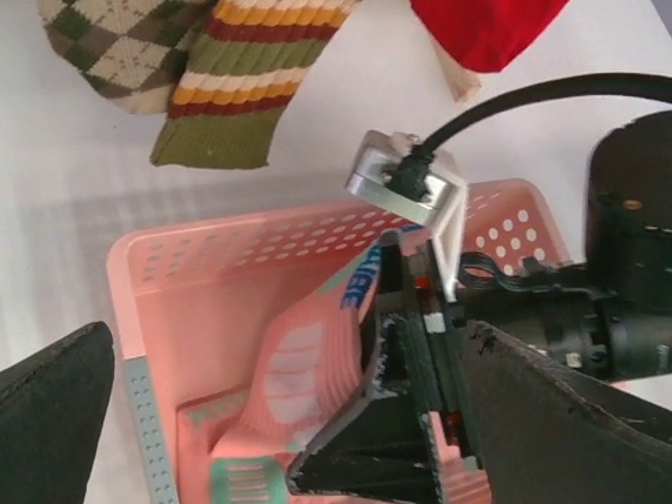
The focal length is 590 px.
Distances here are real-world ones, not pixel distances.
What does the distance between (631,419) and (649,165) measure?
0.148 meters

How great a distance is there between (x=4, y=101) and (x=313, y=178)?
0.727ft

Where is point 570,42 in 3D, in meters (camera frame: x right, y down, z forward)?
(0.246, -0.222, 0.648)

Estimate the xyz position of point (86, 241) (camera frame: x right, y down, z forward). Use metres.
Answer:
(-0.161, -0.007, 0.369)

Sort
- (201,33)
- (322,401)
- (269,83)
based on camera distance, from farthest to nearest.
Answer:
(322,401)
(269,83)
(201,33)

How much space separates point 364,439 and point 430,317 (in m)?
0.073

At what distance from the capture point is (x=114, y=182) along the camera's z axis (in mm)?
391

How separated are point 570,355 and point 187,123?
19.6 cm

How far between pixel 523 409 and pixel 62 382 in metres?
0.088

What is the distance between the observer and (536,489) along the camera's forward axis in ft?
0.348

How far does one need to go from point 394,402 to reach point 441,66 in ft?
1.272

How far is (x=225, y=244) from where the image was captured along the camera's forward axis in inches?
13.48

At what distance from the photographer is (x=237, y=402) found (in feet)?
1.162

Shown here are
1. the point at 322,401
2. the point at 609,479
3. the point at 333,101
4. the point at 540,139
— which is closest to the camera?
the point at 609,479

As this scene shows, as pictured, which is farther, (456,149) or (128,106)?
(456,149)

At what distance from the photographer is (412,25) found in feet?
1.840

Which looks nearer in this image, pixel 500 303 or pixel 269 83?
pixel 500 303

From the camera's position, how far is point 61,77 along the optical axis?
1.324ft

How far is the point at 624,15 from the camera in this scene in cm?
70.6

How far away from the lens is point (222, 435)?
0.339m

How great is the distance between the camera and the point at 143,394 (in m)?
0.270

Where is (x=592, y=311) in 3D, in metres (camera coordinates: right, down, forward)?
(0.098, 0.023, 0.234)

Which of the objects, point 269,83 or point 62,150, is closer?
point 269,83
